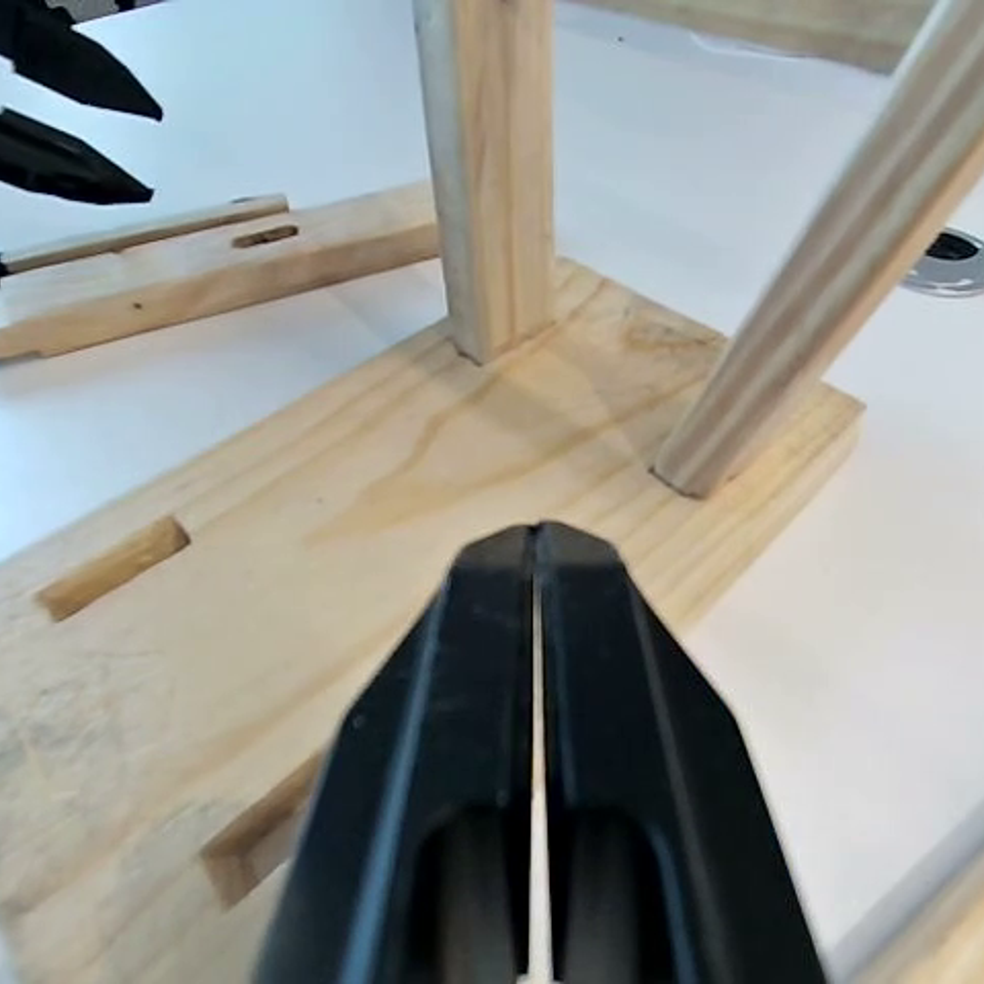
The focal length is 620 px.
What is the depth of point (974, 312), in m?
0.26
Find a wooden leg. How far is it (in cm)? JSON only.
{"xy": [486, 50], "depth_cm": 15.9}
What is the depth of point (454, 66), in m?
0.16
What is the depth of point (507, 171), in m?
0.18
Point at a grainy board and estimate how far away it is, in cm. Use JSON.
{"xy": [111, 739], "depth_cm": 13.4}
